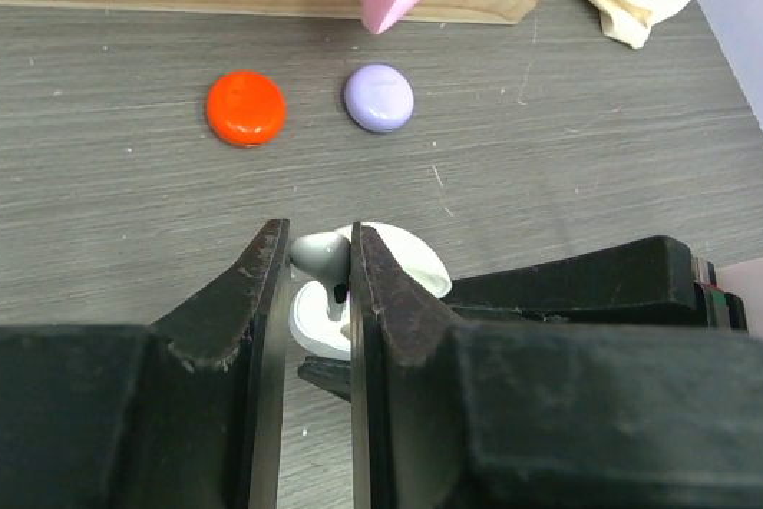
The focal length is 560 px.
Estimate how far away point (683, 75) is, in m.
0.530
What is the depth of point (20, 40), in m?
0.333
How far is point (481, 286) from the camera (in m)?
0.190
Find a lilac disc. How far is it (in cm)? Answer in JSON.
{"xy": [377, 92], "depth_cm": 37.8}
